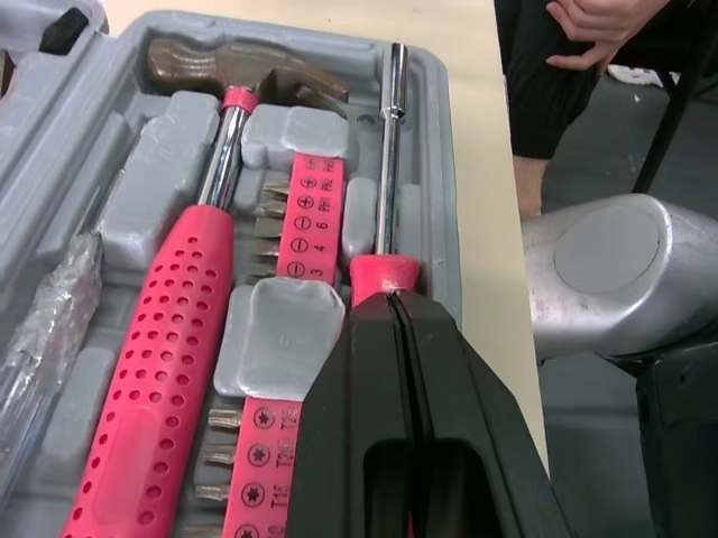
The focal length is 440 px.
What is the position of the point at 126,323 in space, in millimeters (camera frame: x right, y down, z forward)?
(-57, 13, 111)

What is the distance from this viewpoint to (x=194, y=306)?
10.7 cm

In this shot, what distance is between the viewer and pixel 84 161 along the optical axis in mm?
130

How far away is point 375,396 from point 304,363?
41 mm

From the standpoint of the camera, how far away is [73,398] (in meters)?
0.100

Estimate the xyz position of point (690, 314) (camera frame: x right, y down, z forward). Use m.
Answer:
(0.165, 0.021, 0.209)

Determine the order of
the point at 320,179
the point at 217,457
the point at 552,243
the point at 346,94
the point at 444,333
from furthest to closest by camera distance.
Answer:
the point at 552,243
the point at 346,94
the point at 320,179
the point at 217,457
the point at 444,333

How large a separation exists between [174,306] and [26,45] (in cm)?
13.0

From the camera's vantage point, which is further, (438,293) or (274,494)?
(438,293)

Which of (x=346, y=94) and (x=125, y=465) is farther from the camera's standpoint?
(x=346, y=94)

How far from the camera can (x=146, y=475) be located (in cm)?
8.8

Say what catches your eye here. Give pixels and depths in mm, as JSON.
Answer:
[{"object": "pink-handled driver", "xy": [387, 167], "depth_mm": 135}, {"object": "pink bit strip", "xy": [304, 224], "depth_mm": 123}, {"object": "hammer", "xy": [158, 370], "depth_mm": 98}]

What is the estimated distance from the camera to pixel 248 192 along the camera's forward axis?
5.28 inches

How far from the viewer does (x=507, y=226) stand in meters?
0.149

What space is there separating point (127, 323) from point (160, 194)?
0.038 metres

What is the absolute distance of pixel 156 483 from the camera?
0.290 ft

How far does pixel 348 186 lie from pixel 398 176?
20 mm

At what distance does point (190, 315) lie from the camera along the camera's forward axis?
106 millimetres
